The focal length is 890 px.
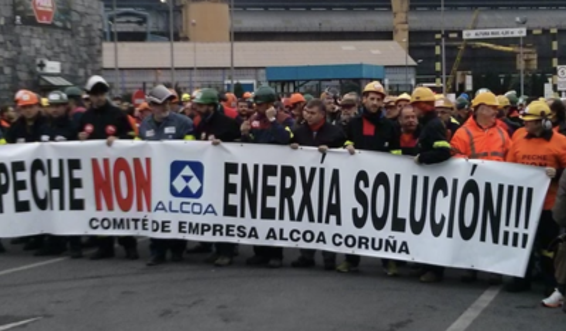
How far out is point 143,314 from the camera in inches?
310

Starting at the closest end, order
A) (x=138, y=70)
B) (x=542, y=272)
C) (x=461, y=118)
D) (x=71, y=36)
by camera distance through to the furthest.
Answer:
(x=542, y=272) < (x=461, y=118) < (x=71, y=36) < (x=138, y=70)

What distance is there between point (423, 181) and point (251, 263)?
2309mm

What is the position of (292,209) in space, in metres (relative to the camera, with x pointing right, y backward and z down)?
(0.11, -10.03, 0.50)

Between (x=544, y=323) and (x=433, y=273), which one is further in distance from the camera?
(x=433, y=273)

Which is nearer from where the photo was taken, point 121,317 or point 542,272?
point 121,317

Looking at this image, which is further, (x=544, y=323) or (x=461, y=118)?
(x=461, y=118)

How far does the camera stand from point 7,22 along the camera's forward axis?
41142 mm

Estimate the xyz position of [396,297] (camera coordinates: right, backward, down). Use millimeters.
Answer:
(1110, -8659, 1291)

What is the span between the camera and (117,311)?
7.98 m

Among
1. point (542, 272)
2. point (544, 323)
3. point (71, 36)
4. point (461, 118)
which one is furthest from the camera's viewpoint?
point (71, 36)

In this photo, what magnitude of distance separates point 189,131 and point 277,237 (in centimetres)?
179

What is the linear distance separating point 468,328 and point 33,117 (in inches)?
270

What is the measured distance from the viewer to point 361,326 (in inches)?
295

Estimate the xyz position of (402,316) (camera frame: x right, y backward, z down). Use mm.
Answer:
(1062, -7885, 1340)

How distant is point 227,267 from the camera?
33.6 feet

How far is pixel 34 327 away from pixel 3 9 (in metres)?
36.1

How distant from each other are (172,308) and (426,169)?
10.4 ft

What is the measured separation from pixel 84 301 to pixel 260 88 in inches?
140

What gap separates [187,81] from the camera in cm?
5879

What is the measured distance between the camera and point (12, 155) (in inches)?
434

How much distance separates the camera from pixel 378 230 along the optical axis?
9686 mm

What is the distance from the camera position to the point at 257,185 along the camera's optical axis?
10.2m
